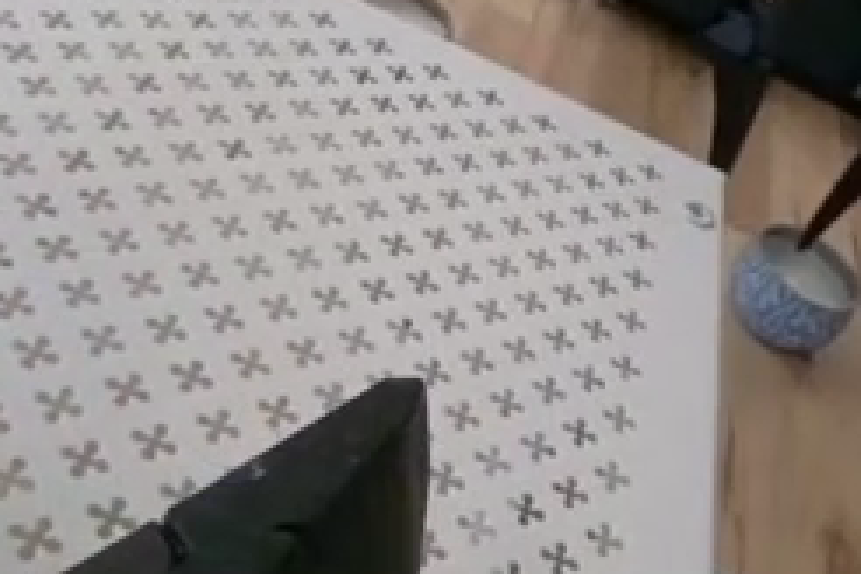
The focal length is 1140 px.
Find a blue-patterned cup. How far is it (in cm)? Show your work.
Location: (792, 285)
Edges: (766, 344), (816, 243)
Size in pixels = sqrt((816 - 766)^2 + (344 - 243)^2) = 113 px
Real size: about 5.8 cm
Depth = focal length * real size / size in pixels = 1140 * 5.8 / 113 = 58.5 cm
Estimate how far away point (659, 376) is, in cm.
25.4
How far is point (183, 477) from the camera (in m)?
0.184
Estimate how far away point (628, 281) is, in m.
0.274
